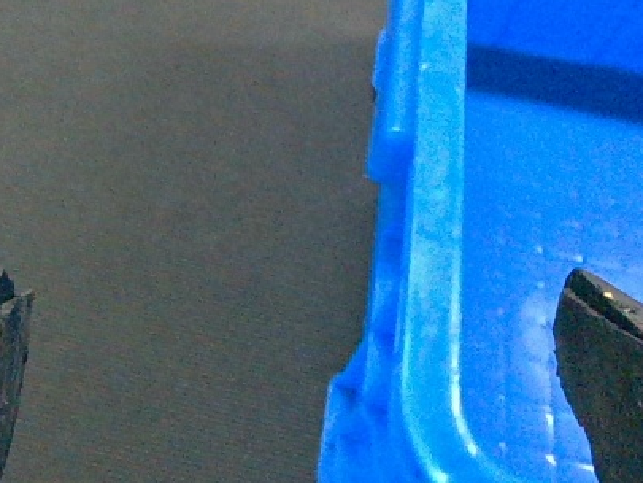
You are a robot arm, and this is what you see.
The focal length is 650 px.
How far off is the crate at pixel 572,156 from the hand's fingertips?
35.5 cm

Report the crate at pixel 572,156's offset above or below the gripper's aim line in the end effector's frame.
13.2 cm down

